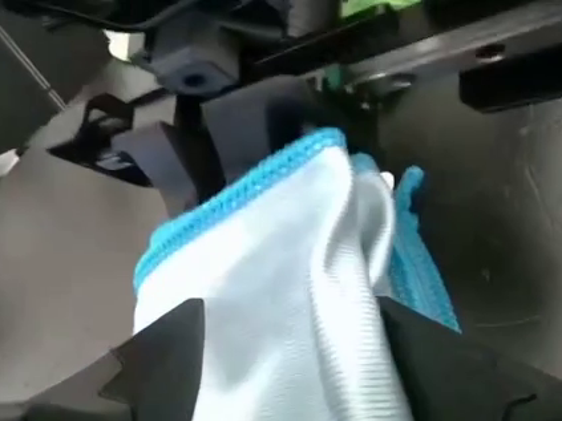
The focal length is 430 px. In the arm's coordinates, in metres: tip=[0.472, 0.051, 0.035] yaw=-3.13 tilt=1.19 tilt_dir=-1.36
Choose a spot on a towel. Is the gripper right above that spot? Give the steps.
Towel: pixel (281, 319)
Where the gripper would land: (332, 382)
Gap right in the image ~ 0.001 m
Gap up in the image ~ -0.006 m (as if seen from straight overhead; perspective puts the point's pixel above the landing spot)
Image right, in the arm's axes = (cos(yaw), sin(yaw)) = (cos(-3.13), sin(-3.13)) = (-1.000, -0.012)
Image up, in the arm's axes = (-sin(yaw), cos(yaw)) = (0.012, -1.000)
Move = gap right * image right + gap up * image up = 0.001 * (-1.000, -0.012) + (-0.006) * (0.012, -1.000) = (-0.001, 0.006) m
New position = tip + move = (0.472, 0.051) + (-0.001, 0.006) = (0.471, 0.057) m
Length of the move = sqrt((-0.001)**2 + 0.006**2) = 0.006 m
Lined up (within 0.02 m)? 0.006 < 0.02, so yes
